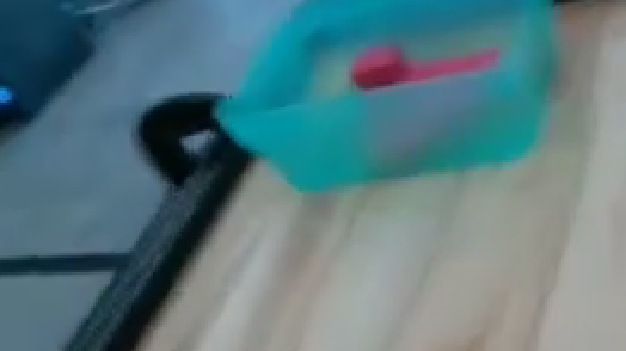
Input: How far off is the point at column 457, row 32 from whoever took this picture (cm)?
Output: Roughly 52.3 centimeters.
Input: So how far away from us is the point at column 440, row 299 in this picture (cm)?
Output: 37.8 centimeters, roughly.
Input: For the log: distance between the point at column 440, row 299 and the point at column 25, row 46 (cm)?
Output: I get 351.0 centimeters.
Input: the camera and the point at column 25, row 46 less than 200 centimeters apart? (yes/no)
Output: no
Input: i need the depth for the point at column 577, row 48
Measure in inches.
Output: The point at column 577, row 48 sits about 18.8 inches away.
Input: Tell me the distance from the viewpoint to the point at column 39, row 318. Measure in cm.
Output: The camera is 237.7 centimeters from the point at column 39, row 318.
